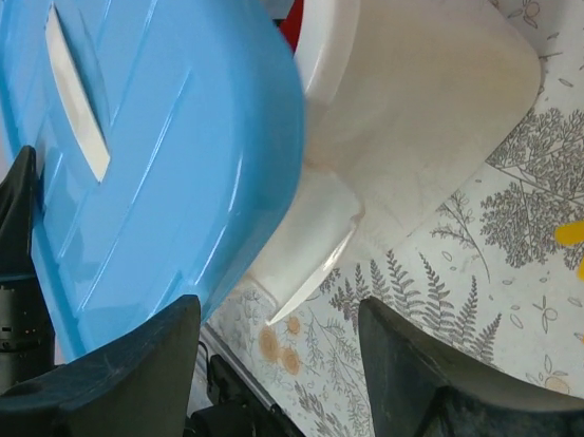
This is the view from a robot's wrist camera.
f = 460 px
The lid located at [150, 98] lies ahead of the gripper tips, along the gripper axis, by 89 millimetres.
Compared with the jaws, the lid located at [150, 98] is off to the left.
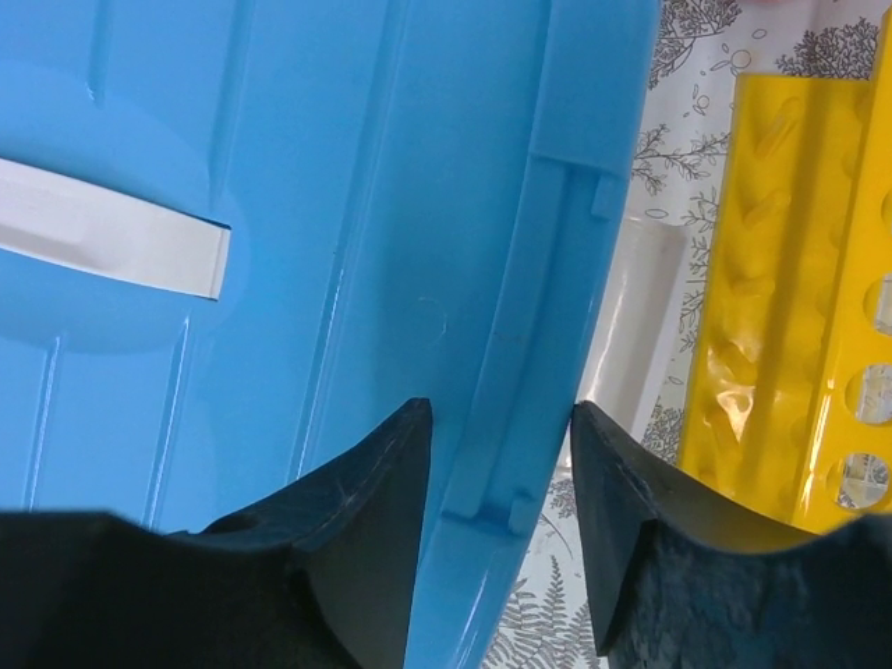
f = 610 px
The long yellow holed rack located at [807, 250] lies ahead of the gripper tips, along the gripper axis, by 129 millimetres.
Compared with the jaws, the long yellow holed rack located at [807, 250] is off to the right.
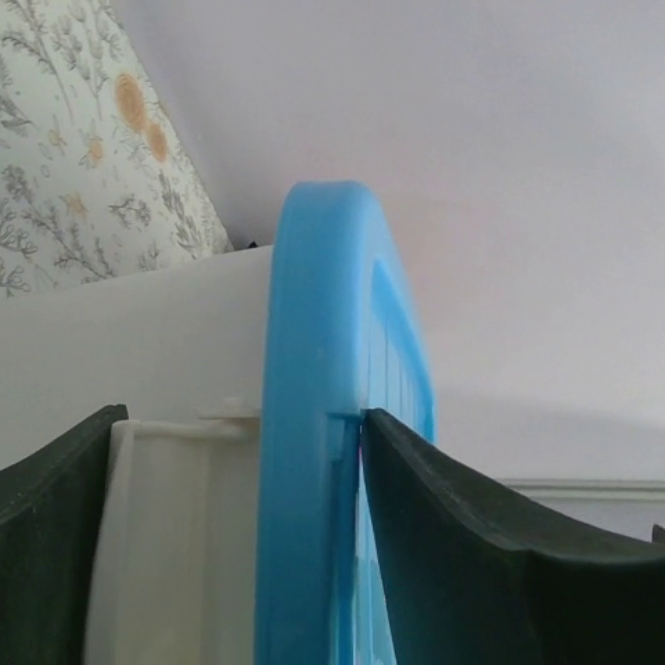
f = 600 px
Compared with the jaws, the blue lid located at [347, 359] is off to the right.
